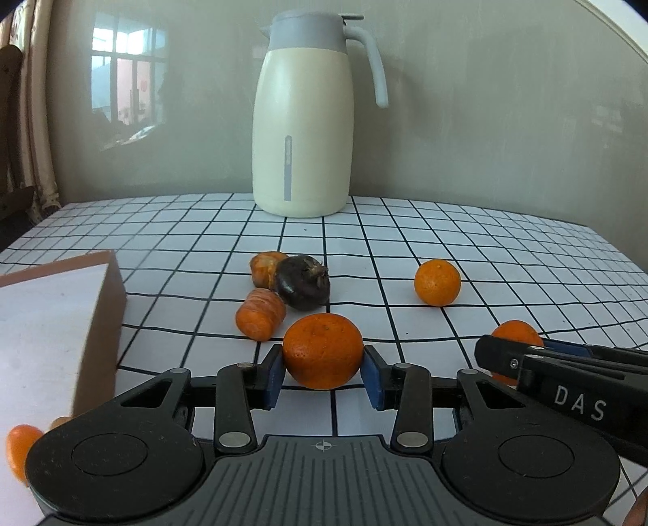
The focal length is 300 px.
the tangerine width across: 3.7 centimetres
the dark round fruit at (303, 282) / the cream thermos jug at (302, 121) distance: 20.5 centimetres
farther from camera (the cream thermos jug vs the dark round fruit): the cream thermos jug
